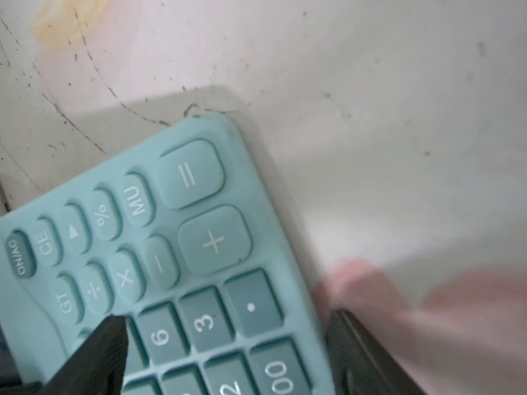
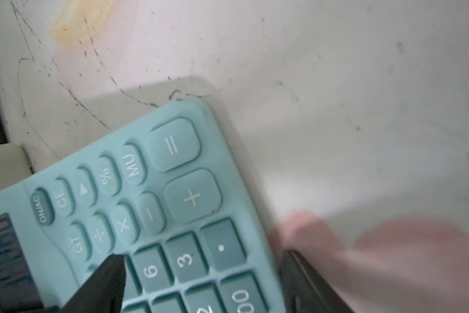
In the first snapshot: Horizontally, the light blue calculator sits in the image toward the left.
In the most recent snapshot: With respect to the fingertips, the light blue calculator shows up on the left side of the frame.
